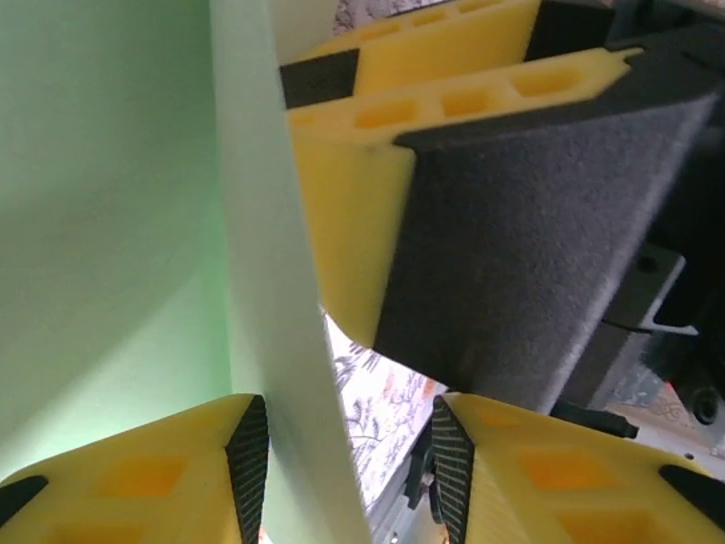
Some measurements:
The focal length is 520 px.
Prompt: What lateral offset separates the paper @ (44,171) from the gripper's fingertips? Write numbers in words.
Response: Left five centimetres.

